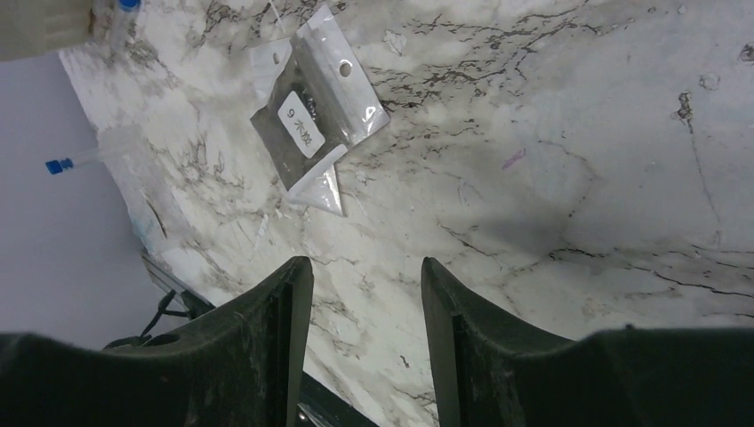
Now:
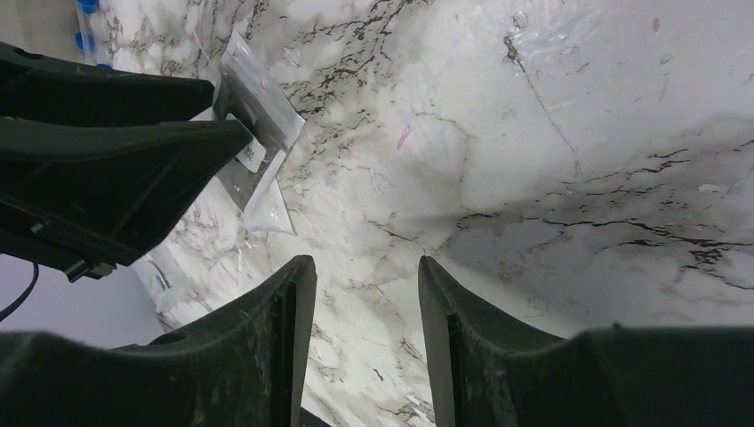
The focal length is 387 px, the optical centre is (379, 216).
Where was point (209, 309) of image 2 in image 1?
[210, 262]
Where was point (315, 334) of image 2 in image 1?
[339, 312]
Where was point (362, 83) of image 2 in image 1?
[480, 93]
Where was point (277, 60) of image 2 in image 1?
[374, 41]
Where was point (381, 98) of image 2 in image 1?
[499, 114]
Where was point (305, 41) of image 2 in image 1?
[418, 31]
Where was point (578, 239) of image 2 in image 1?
[688, 299]
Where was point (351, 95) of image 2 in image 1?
[461, 101]
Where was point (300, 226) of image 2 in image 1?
[353, 211]
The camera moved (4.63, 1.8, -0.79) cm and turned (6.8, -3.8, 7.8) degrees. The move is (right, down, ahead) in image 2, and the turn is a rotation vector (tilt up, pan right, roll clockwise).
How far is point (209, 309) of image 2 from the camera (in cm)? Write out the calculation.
Same point in image 1: (210, 262)
Lens distortion: small
Without the rotation = (210, 262) rotated by (-6.8, 3.8, -7.8) degrees = (247, 329)
Shift in x = 247 - 209 = 38 px
Pixels from centre = 247 - 379 = -132 px
Depth = (focal length * move right - pixels from centre * move ahead) / shift = (387 * 4.63 - (-132) * (-0.79)) / 38 = (1791.81 - 104.28) / 38 = 1687.53 / 38 = 44.4 cm
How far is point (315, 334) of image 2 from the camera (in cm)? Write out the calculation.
Same point in image 1: (339, 312)
Lens distortion: small
Without the rotation = (339, 312) rotated by (-6.8, 3.8, -7.8) degrees = (381, 365)
Shift in x = 381 - 315 = 66 px
Pixels from centre = 381 - 379 = 2 px
Depth = (focal length * move right - pixels from centre * move ahead) / shift = (387 * 4.63 - 2 * (-0.79)) / 66 = (1791.81 - (-1.58)) / 66 = 1793.39 / 66 = 27.2 cm
